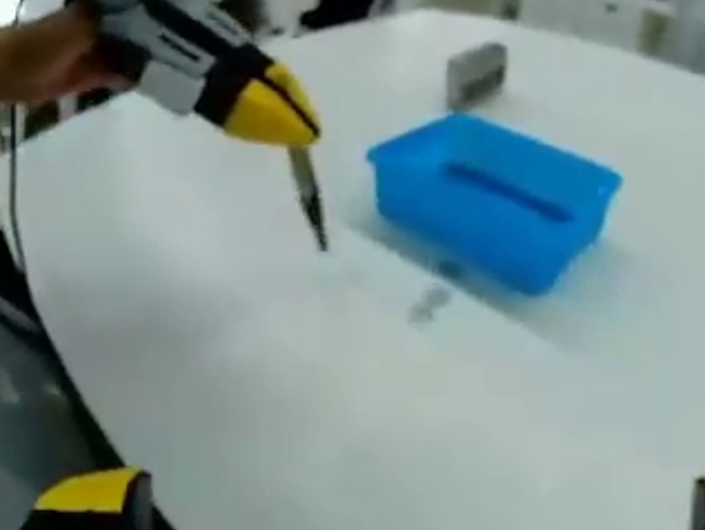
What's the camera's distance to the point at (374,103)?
The point at (374,103) sits about 57.5 centimeters away.

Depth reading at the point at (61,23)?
Looks like 19.2 centimeters.

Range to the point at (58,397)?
Close to 25.5 centimeters.

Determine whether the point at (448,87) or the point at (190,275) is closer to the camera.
The point at (190,275), I think.

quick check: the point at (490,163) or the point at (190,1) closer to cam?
The point at (190,1), I think.

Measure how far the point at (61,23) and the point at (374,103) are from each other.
roughly 43.3 centimeters

